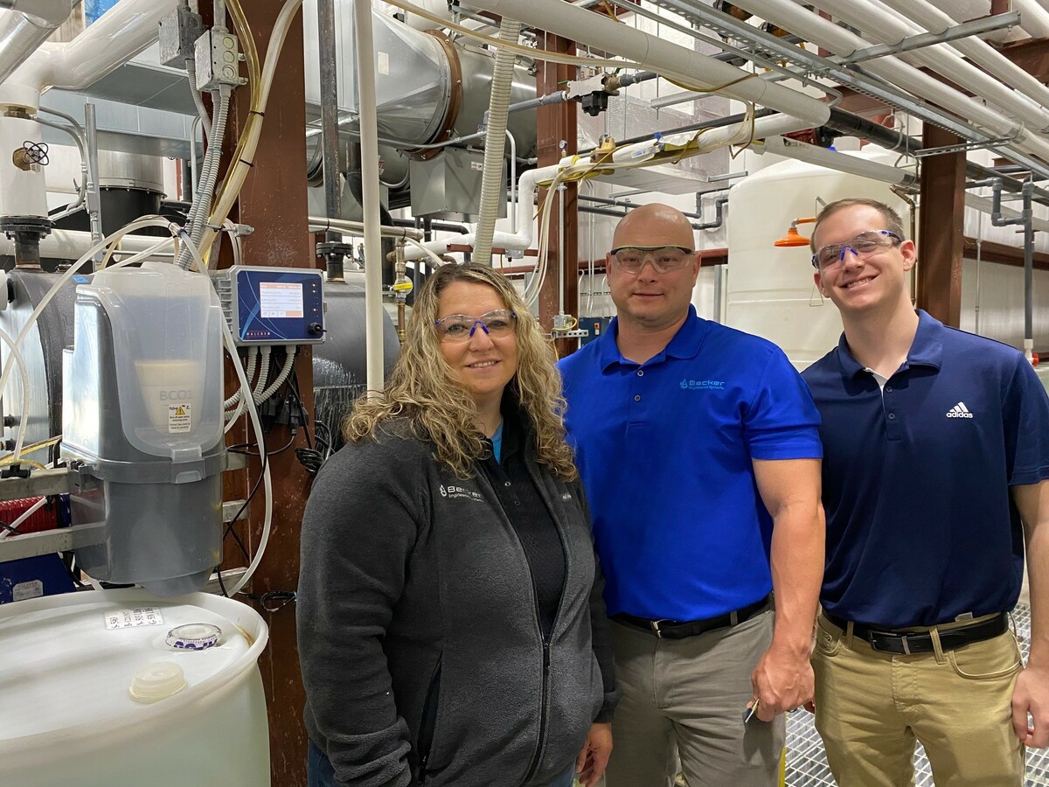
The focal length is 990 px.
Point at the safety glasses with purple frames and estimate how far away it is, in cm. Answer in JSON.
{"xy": [855, 247], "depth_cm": 165.5}
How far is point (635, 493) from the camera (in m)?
1.582
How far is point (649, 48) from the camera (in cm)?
176.2
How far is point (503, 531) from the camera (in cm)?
131.9
